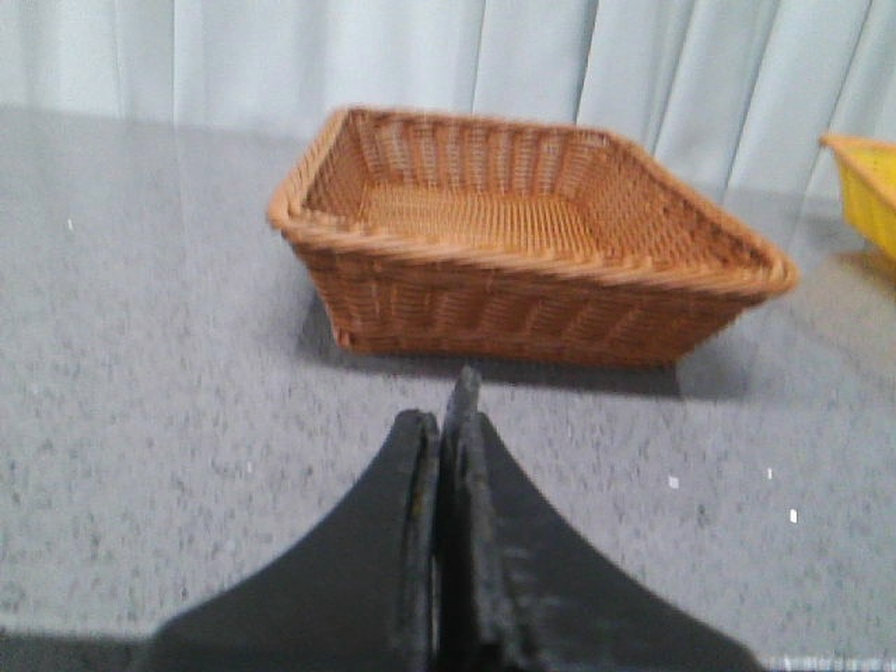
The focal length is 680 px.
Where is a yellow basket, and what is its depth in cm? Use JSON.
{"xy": [875, 199], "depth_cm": 52.7}
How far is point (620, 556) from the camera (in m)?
0.225
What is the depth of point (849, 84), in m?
0.749
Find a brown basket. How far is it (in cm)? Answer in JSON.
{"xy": [430, 244], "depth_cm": 27.9}
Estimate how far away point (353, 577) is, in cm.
6.7
